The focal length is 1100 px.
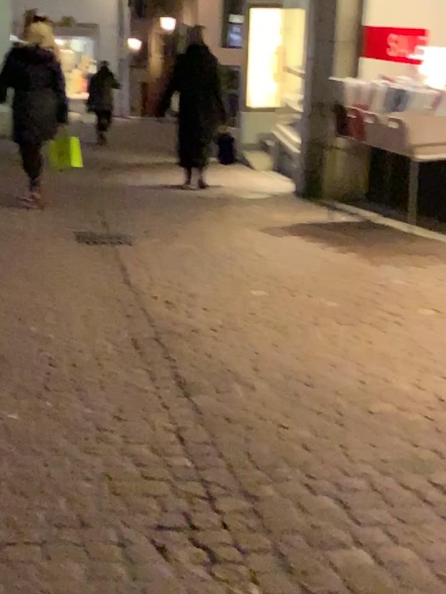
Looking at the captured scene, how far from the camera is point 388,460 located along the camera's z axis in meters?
3.48

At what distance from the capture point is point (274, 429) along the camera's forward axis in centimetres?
372

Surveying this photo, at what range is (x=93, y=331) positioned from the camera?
4.78 m

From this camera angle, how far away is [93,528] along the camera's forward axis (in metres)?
2.90

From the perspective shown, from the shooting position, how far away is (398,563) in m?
2.81
